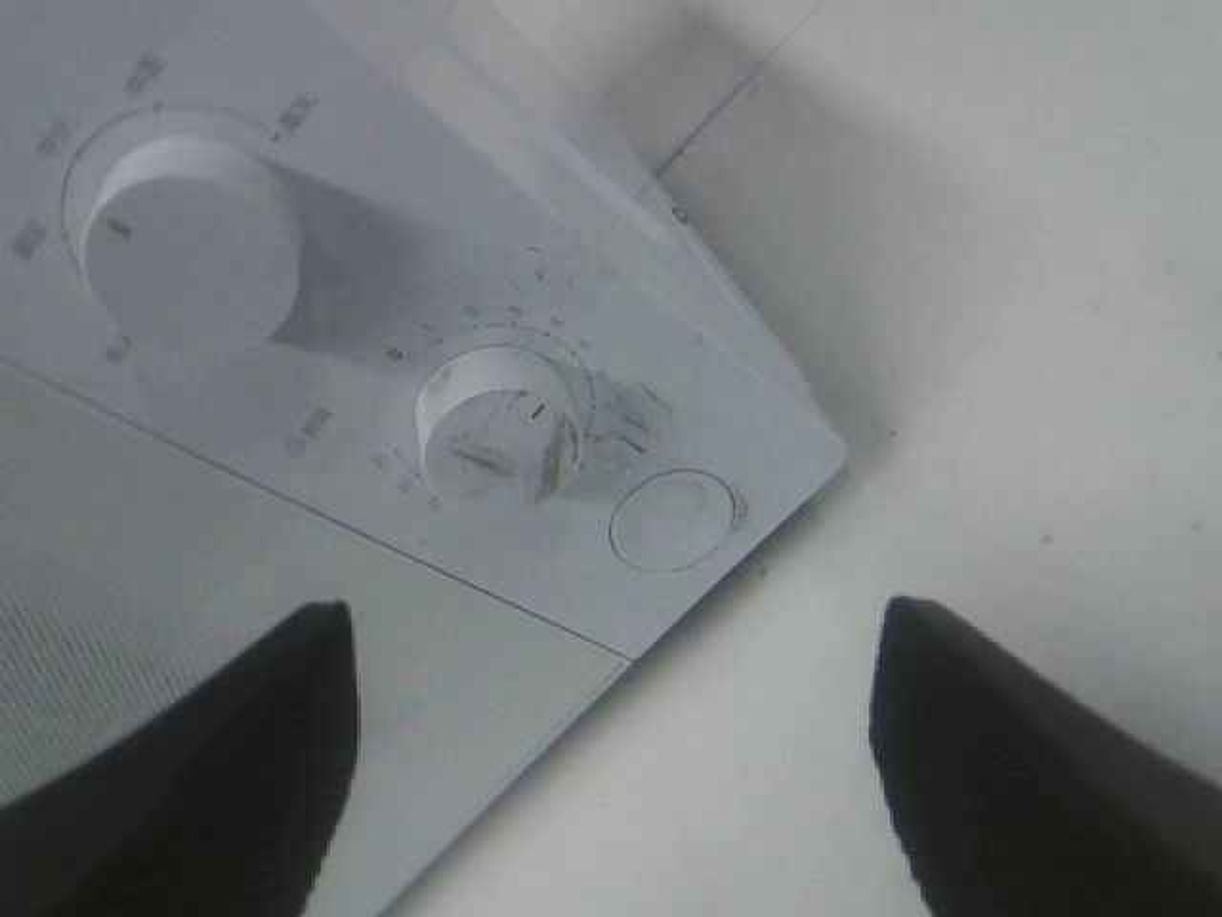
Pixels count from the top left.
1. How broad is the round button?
36 mm
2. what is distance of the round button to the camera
261 mm
